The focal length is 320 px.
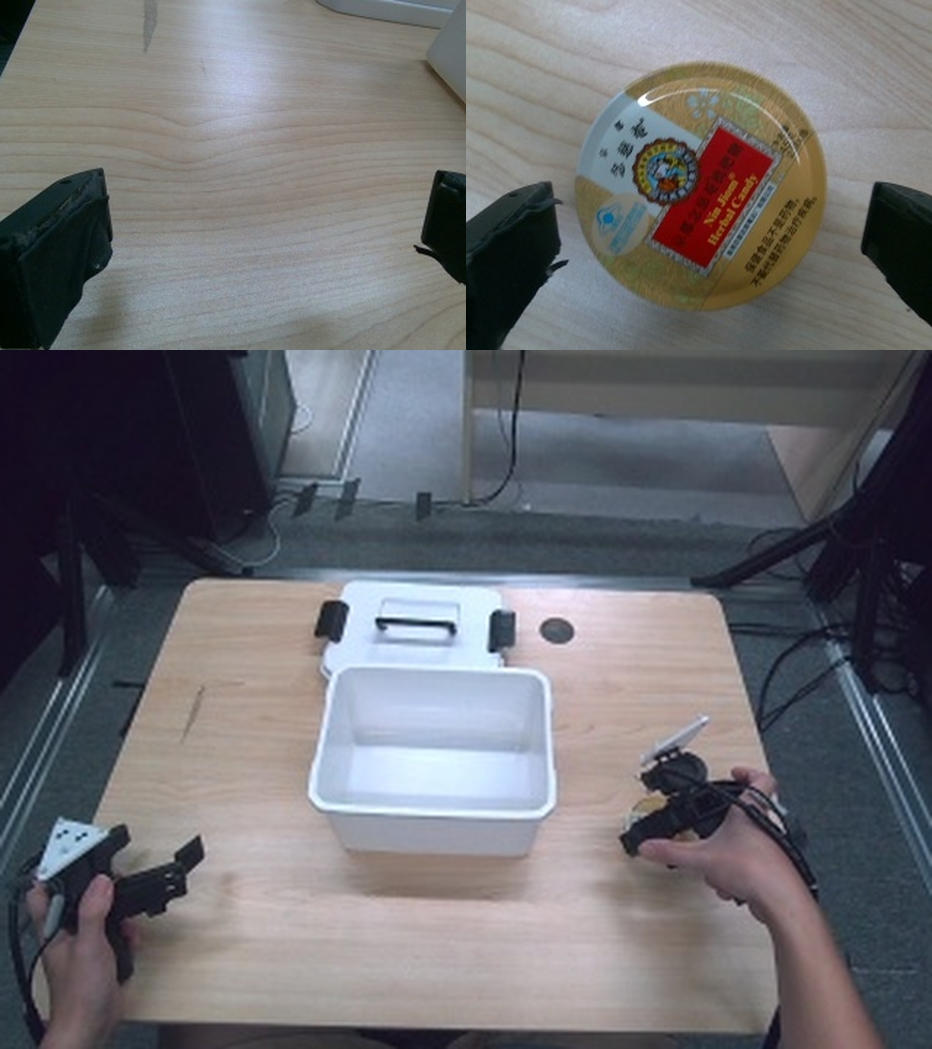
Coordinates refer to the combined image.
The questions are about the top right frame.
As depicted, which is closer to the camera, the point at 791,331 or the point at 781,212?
the point at 781,212

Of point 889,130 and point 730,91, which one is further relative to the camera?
point 889,130

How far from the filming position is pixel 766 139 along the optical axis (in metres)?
0.09

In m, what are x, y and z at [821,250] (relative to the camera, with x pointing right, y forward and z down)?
(0.045, 0.119, 0.028)

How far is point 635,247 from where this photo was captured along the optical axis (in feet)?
0.29

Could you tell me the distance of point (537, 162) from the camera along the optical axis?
104 millimetres

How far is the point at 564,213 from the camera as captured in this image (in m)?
0.11

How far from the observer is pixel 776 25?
106mm

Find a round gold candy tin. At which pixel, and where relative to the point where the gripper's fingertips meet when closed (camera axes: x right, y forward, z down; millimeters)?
[701,185], offset (-3, -26, -3)

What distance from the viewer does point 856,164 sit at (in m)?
0.12

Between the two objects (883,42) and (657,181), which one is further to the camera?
(883,42)

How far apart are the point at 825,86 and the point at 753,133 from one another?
0.137ft

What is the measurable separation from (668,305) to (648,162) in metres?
0.04

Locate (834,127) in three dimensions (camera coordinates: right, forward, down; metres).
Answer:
(0.047, 0.112, -0.017)

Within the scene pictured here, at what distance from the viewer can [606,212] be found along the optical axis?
0.09 meters

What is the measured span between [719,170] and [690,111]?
0.02 meters

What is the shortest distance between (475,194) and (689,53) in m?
0.09

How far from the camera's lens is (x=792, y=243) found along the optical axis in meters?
0.09
